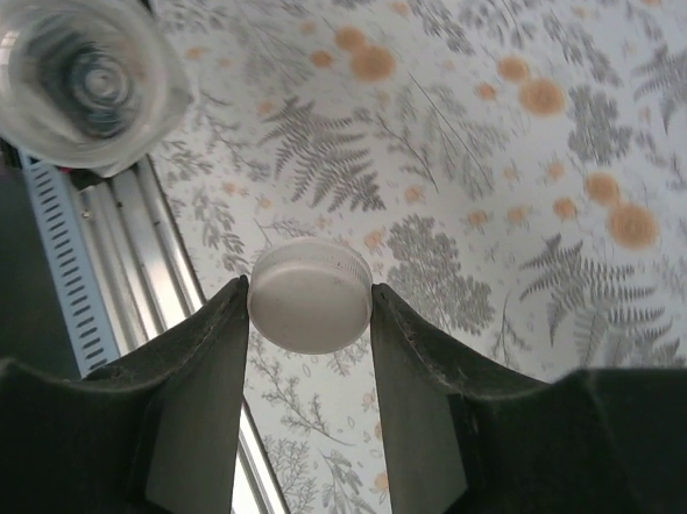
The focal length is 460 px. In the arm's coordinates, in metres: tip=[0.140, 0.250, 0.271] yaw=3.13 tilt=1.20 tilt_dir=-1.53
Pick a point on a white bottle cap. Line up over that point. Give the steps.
White bottle cap: pixel (311, 297)
Where the gripper would land: (311, 291)
Offset right in the image ~ 0.002 m
Offset up in the image ~ -0.004 m
Image right, in the arm's axes = (cos(yaw), sin(yaw)) = (cos(3.13), sin(3.13)) = (-1.000, 0.012)
Image up, in the arm's axes = (-sin(yaw), cos(yaw)) = (-0.012, -1.000)
Move = offset right * image right + offset up * image up = 0.002 * (-1.000, 0.012) + (-0.004) * (-0.012, -1.000) = (-0.002, 0.004) m
New position = tip + move = (0.140, 0.250) + (-0.002, 0.004) = (0.138, 0.254) m
Length of the move = sqrt((-0.002)**2 + 0.004**2) = 0.004 m
Lined up to begin with (within 0.02 m)? 0.004 < 0.02, so yes
